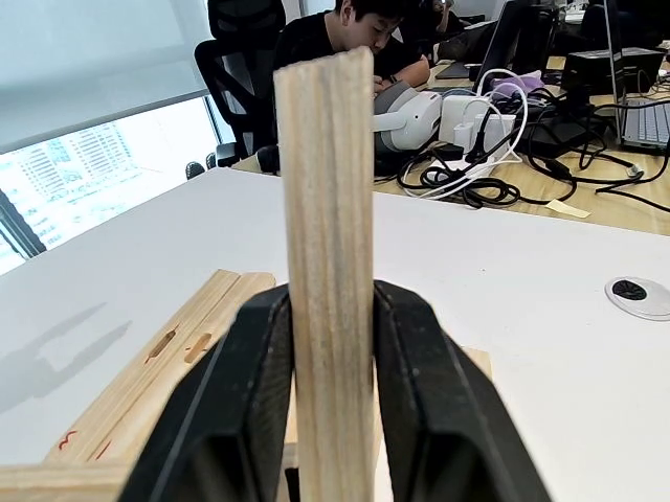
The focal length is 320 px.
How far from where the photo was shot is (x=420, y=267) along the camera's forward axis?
36.8cm

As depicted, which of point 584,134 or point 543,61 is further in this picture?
point 543,61

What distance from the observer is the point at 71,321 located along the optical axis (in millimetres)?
367

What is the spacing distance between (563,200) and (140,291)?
1.931 ft

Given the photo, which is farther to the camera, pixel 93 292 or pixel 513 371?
pixel 93 292

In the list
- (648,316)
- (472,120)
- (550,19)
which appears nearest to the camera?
(648,316)

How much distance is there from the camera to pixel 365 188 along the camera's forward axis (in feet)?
0.250

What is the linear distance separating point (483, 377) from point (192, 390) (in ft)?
0.180

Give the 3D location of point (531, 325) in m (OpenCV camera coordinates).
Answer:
(0.177, 0.049, 0.287)

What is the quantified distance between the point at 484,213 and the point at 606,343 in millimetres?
226

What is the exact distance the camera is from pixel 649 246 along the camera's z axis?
0.349 meters

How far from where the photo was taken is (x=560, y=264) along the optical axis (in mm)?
343

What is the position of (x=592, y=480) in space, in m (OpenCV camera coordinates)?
(0.158, 0.128, 0.192)

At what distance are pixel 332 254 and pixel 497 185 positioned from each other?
47.0 centimetres

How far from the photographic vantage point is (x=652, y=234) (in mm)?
364

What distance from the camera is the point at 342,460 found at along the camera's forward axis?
0.091 meters

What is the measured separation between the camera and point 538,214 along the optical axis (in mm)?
438

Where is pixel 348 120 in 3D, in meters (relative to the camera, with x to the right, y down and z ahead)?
(0.003, -0.034, 0.071)

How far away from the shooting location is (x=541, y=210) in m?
0.444

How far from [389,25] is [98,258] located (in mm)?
973

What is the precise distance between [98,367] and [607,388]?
0.437 metres

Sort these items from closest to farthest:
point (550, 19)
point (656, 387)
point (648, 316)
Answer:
point (656, 387) → point (648, 316) → point (550, 19)
